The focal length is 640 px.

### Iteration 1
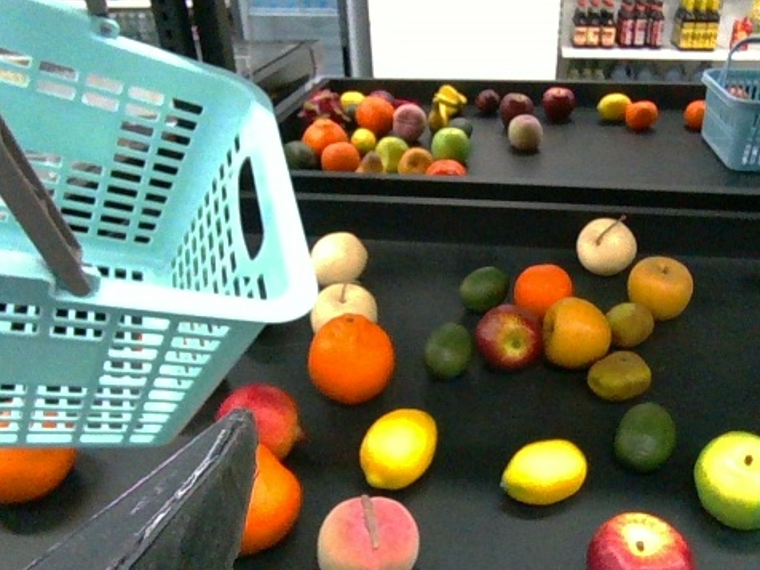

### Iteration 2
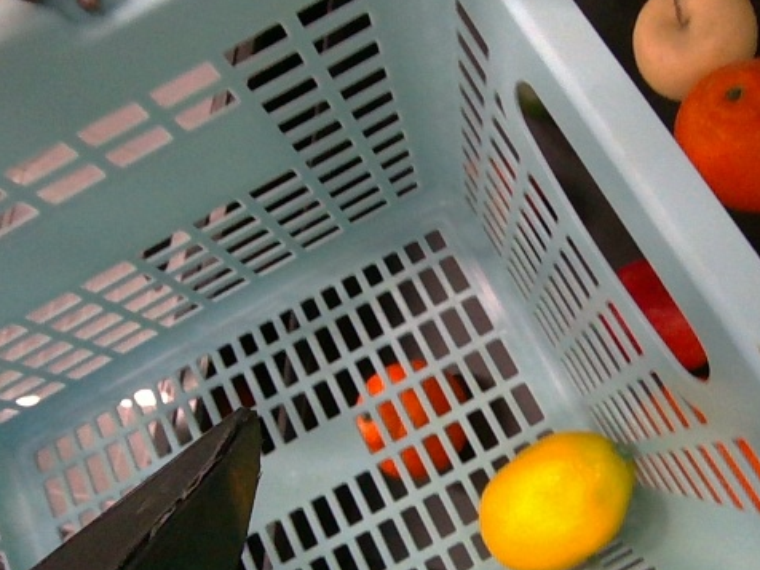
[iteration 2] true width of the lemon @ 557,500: 7.7 cm
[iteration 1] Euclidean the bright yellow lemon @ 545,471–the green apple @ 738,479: 17.5 cm
